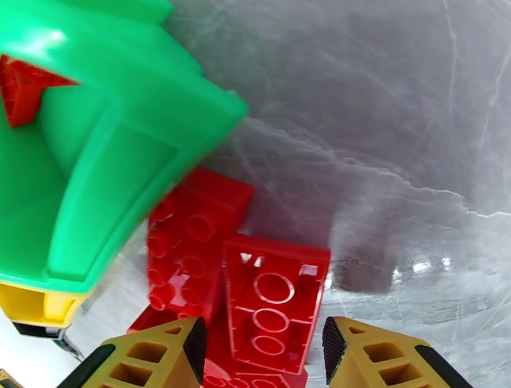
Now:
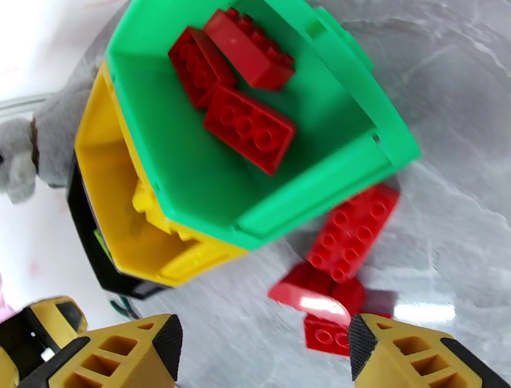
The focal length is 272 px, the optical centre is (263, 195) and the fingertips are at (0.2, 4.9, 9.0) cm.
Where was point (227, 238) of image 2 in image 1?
[50, 287]
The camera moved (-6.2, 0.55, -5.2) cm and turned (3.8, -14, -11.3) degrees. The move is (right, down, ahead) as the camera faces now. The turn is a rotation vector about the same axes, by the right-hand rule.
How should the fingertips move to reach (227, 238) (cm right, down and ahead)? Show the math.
Same point in image 1: (50, 287)
Lens distortion: too large to triangulate
Depth by eye ≈ 15.9 cm
Right of the camera = (x - centre x) · depth / focal length = (227 - 263) · 15.9 / 272 = -2.1 cm
Down from the camera = (y - centre y) · depth / focal length = (238 - 195) · 15.9 / 272 = 2.5 cm
Offset = (right, down, depth) - fingertips = (-2.1, 2.5, 15.9) - (0.2, 4.9, 9.0) = (-2.3, -2.4, 6.9) cm
Would closing now pinch that exact spot? no
